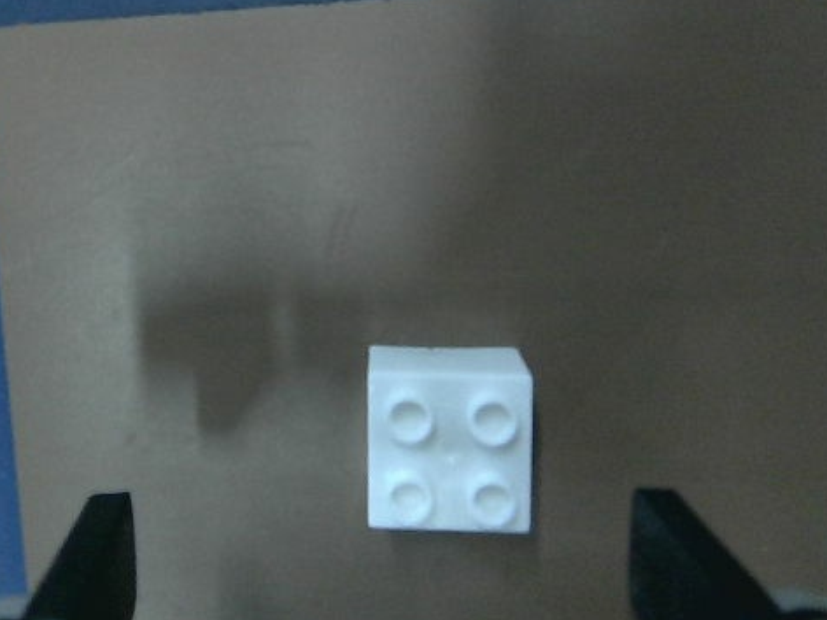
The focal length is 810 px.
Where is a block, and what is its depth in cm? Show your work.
Position in the image: (449, 407)
Endpoints: (450, 349), (450, 529)
Apparent span = 529 − 349 = 180 px
Physical span ≈ 3.6 cm
Distance from the camera = focal length × physical span ÷ apparent span = 810 × 3.6 ÷ 180 = 16.2 cm
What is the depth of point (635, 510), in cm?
14.3
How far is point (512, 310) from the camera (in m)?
0.168
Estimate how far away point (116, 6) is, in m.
0.169
